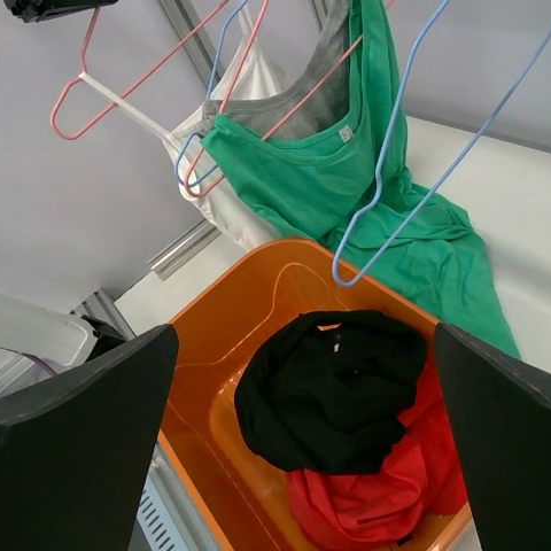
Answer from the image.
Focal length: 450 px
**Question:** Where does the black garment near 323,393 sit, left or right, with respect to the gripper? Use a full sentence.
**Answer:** Compared with the jaws, the black garment near 323,393 is off to the right.

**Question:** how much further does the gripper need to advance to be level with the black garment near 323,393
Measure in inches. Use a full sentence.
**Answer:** The along-axis distance from the fingertips to the black garment near 323,393 works out to 3 inches.

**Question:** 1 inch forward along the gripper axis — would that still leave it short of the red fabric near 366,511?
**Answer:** Nope.

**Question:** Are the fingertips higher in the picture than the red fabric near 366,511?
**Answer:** Yep.

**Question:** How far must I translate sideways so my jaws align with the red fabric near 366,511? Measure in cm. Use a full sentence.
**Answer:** The sideways correction needed to align the end effector with the red fabric near 366,511 is 5 centimeters right.

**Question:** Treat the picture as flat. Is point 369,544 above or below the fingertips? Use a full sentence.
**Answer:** Point 369,544 appears below the fingertips in the picture.

